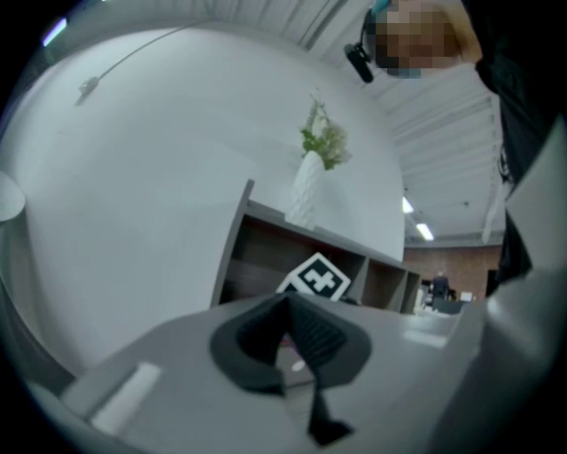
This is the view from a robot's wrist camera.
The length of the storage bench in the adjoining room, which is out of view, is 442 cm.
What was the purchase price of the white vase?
The price of the white vase cannot be determined from the photo.
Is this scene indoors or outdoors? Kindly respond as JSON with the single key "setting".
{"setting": "indoors"}
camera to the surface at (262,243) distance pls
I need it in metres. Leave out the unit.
0.334
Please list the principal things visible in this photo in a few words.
Gripper, table, shelf, vase with flowers, patterned cube, people, ceiling lights.
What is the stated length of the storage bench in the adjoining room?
The stated length of the storage bench is 442 cm.
